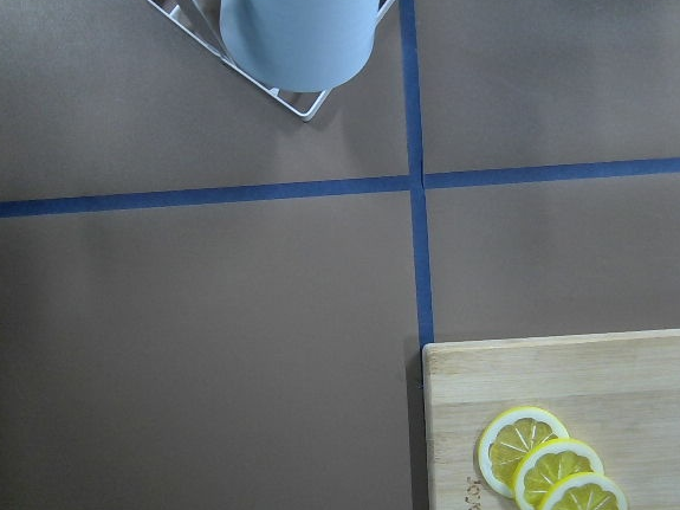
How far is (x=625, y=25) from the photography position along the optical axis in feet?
1.17

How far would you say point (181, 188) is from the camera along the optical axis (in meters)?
0.36

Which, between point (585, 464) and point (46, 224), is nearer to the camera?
point (585, 464)

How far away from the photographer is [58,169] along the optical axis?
36.3cm

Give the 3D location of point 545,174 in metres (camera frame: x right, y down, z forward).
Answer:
(0.135, -0.053, 0.360)

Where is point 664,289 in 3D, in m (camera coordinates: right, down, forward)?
(0.215, 0.023, 0.360)

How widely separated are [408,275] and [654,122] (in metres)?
0.19

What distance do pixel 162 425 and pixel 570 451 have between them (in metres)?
0.26

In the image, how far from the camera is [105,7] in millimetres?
361

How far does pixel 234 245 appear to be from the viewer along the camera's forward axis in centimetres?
36.3

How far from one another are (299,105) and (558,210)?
7.18 inches

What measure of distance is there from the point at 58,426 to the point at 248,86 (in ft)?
0.84

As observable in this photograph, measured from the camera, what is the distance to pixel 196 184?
1.188 ft

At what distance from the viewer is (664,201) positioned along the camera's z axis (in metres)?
0.36

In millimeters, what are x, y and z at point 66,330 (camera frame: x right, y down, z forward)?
(-180, 50, 364)

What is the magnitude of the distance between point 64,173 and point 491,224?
0.28 meters

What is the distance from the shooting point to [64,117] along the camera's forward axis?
0.36 metres

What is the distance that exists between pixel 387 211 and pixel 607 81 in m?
0.17

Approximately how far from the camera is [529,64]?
0.36 meters
